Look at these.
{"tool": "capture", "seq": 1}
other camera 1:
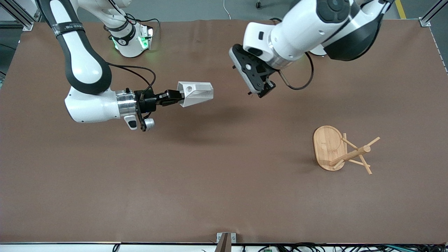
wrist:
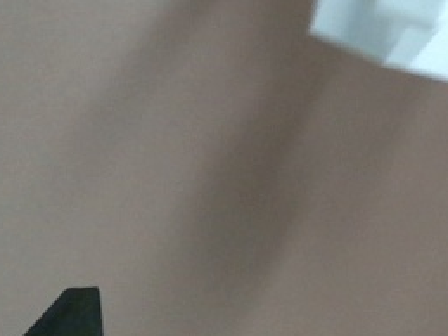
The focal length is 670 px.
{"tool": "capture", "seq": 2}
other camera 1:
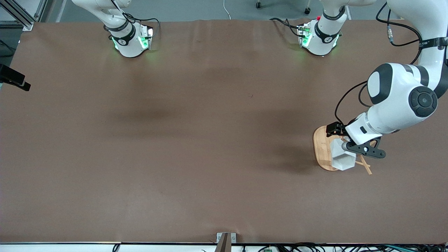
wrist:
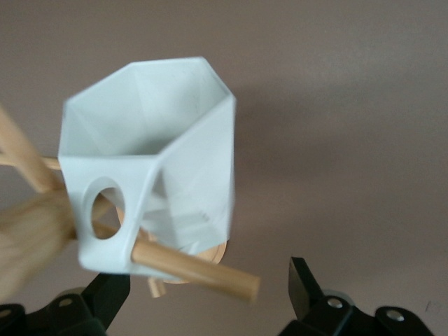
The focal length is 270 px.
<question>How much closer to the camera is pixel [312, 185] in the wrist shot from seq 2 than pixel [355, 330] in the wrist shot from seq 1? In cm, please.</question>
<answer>22.1 cm</answer>
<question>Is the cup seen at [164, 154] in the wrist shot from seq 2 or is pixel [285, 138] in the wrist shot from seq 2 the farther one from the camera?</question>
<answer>Pixel [285, 138] in the wrist shot from seq 2</answer>
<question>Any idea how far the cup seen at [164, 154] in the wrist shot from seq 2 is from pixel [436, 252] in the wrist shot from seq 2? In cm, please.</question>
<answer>49.7 cm</answer>
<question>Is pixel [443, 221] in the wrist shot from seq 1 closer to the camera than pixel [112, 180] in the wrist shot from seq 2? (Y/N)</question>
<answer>N</answer>
